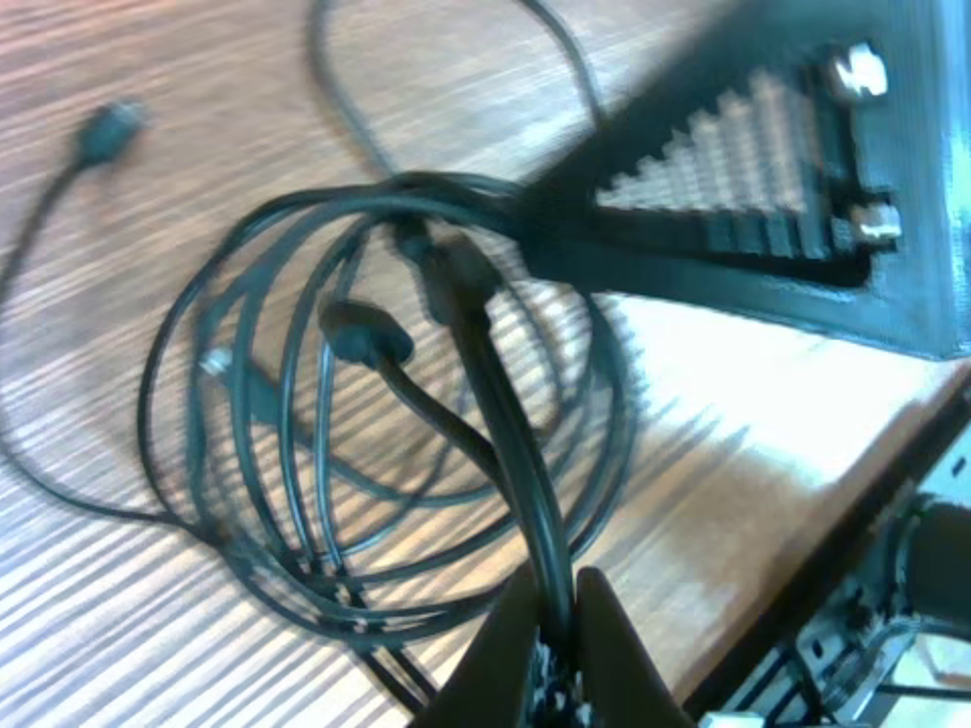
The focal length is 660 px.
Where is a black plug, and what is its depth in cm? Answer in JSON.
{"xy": [108, 132], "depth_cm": 19.7}
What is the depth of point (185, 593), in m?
0.211
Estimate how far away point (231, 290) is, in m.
0.215
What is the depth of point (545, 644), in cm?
7.4
